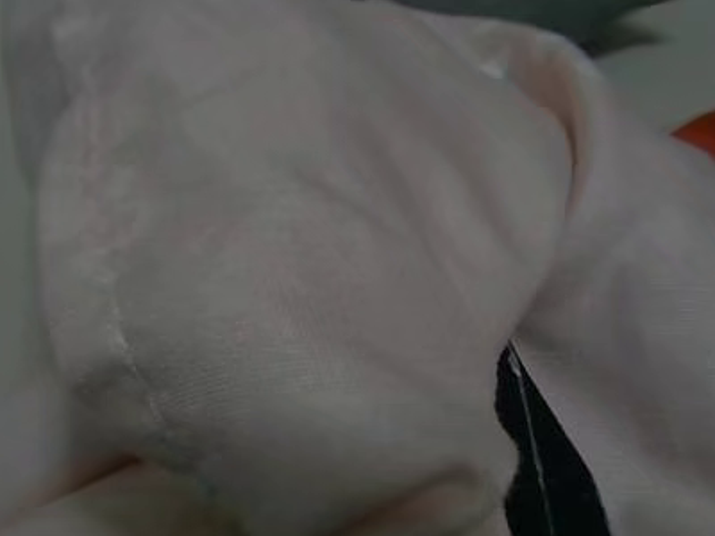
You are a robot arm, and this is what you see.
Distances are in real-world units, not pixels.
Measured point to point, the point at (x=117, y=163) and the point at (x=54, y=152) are 0.9 cm apart.
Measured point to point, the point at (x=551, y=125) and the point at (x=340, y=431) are 8.1 cm apart.
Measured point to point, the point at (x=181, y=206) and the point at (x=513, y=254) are 4.5 cm apart.
